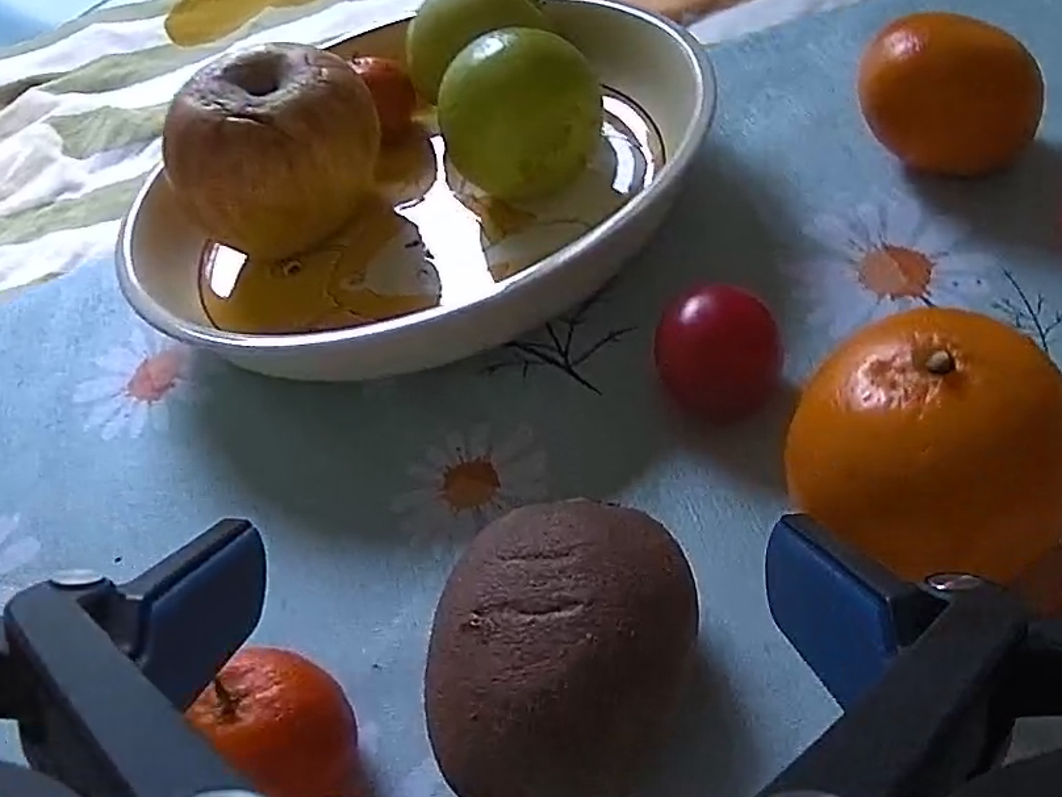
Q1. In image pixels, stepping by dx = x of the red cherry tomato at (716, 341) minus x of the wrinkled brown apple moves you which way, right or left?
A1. right

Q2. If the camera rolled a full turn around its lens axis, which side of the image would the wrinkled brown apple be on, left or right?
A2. left

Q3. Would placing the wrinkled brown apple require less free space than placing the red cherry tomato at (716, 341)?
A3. no

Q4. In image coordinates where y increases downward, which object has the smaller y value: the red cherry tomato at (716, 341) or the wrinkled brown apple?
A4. the wrinkled brown apple

